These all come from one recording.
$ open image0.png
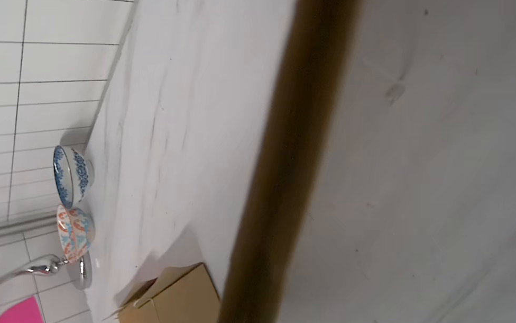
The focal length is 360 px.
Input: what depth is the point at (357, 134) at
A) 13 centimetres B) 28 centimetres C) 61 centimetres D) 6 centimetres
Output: B) 28 centimetres
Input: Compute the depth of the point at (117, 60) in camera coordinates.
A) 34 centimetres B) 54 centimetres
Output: B) 54 centimetres
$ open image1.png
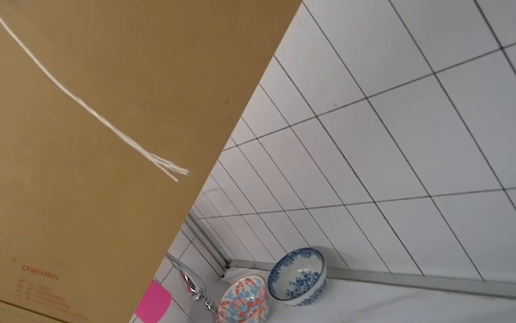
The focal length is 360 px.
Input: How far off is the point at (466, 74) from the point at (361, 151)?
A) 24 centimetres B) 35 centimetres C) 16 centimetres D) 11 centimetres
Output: C) 16 centimetres
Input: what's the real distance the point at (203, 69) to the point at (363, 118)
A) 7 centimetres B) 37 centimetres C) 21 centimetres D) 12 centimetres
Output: B) 37 centimetres
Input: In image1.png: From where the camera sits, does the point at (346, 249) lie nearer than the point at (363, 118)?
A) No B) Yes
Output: A) No
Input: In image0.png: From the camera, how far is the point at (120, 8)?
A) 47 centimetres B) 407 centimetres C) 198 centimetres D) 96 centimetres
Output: A) 47 centimetres
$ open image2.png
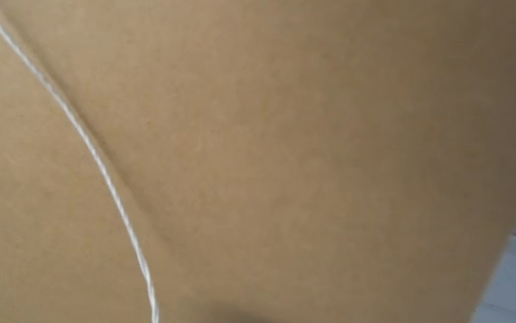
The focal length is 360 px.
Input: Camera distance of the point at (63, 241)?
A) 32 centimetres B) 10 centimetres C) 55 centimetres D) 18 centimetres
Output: B) 10 centimetres
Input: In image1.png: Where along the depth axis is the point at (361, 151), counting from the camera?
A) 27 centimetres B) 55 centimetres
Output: B) 55 centimetres
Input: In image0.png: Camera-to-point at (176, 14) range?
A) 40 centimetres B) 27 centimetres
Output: A) 40 centimetres
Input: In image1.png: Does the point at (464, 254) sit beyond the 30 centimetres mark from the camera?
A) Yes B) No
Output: A) Yes
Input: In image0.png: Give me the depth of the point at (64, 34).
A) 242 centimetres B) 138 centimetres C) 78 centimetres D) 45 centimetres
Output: D) 45 centimetres
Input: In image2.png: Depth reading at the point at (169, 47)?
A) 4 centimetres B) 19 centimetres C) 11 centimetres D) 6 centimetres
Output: D) 6 centimetres
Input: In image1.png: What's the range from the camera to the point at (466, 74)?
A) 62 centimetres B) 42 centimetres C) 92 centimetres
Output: B) 42 centimetres
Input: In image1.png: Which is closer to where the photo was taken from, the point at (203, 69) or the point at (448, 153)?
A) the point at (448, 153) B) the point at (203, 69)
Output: B) the point at (203, 69)
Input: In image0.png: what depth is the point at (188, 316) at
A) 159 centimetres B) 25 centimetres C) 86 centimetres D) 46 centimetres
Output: D) 46 centimetres
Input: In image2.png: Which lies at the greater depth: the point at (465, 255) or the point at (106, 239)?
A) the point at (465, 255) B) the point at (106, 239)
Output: B) the point at (106, 239)
